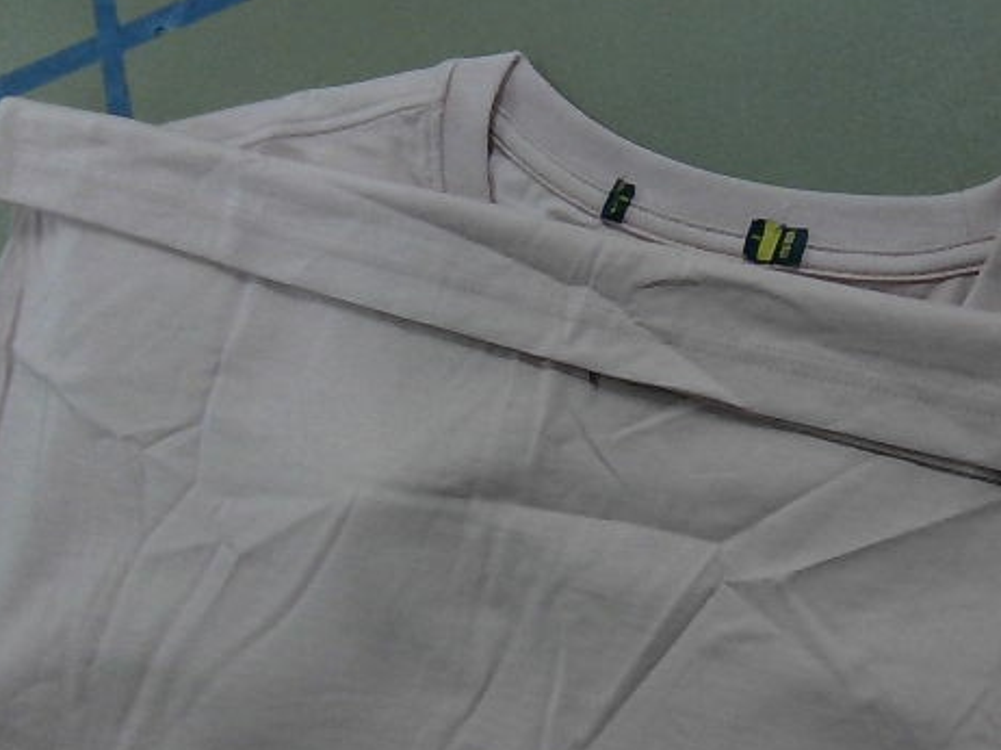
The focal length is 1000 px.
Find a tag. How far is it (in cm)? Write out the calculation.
Position in the image: (774, 246)
Edge pixels: (745, 237), (802, 250)
Apparent span = sqrt((802 - 745)**2 + (250 - 237)**2) = 58 px
True span ~ 1.7 cm
Distance = focal length * true span / apparent span = 1000 * 1.7 / 58 = 29.3 cm
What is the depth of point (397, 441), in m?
0.319
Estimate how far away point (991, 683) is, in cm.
26.9
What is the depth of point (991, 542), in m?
0.271
